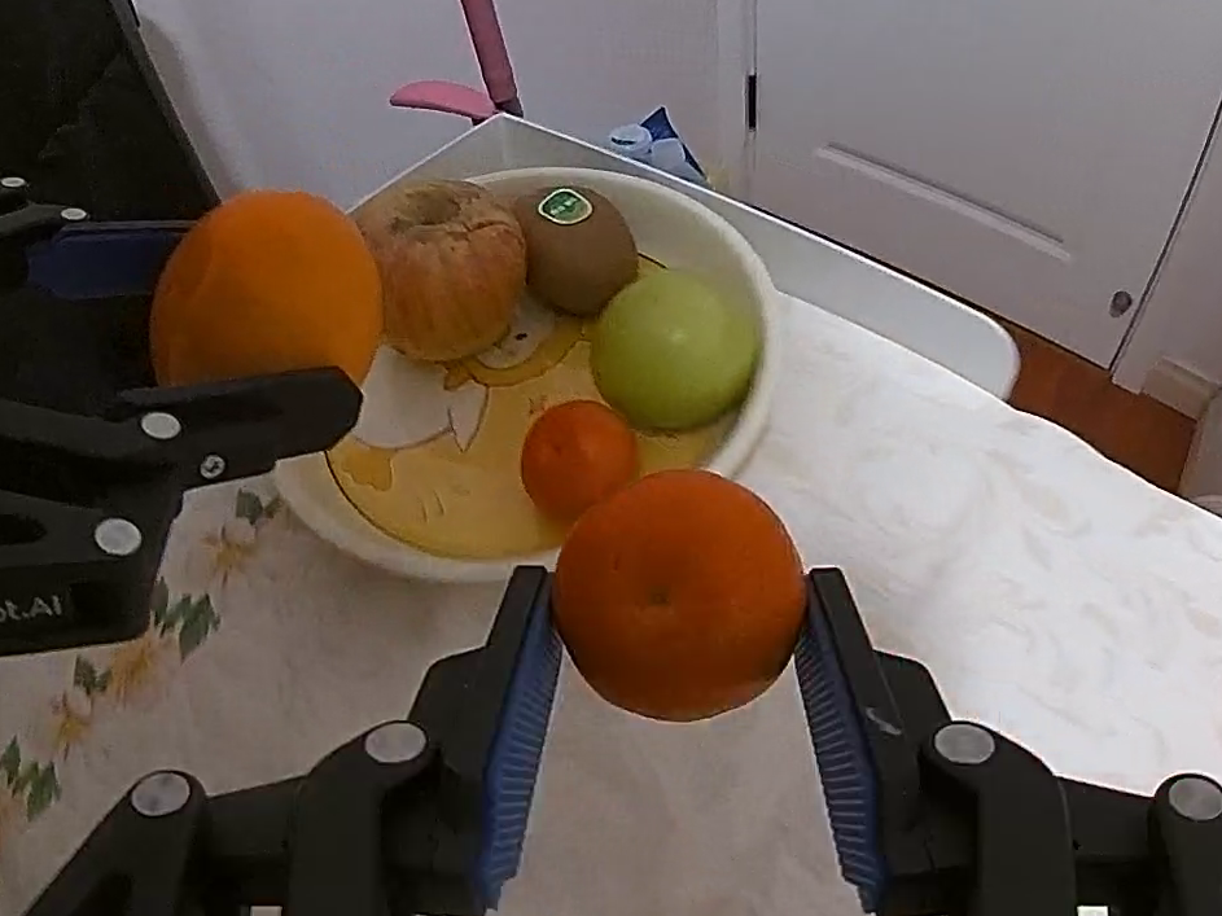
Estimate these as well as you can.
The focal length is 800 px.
Q: quick check: the kiwi or the tangerine at pixel 679,581 closer to cam?
A: It looks like the tangerine is nearer.
Q: how wide the tangerine at pixel 679,581 is? Give it in inches.
A: 1.4 inches
Q: distance from camera to the green apple at pixel 671,346? Give it in inches.
A: Roughly 10.1 inches.
Q: How far off is the bowl from whoever took this picture? Give it in inches.
A: Maybe 11.1 inches.
